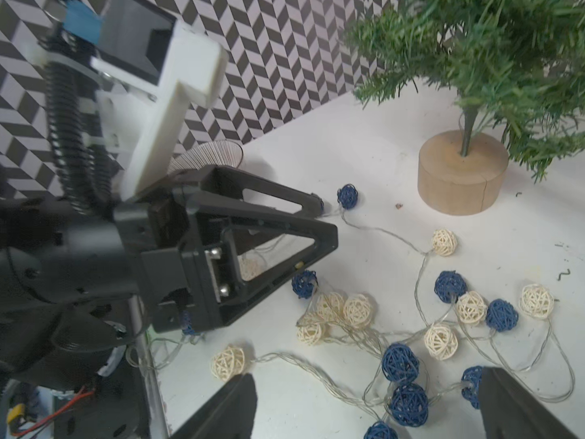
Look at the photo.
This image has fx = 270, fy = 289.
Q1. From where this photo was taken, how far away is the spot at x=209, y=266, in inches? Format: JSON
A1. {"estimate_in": 5.9}

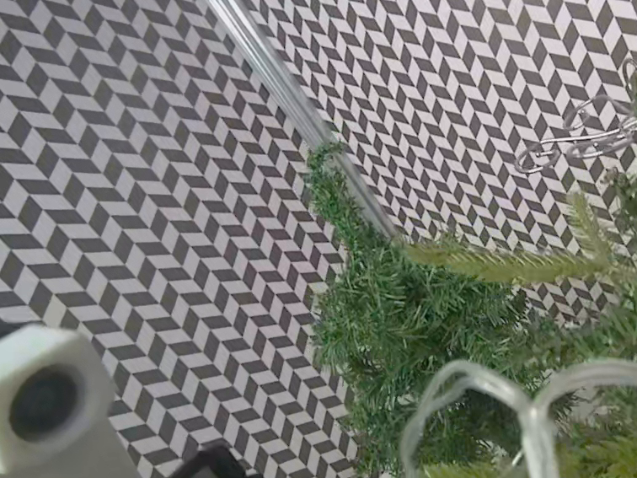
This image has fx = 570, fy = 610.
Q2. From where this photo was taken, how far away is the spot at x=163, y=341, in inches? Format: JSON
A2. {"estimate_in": 34.1}

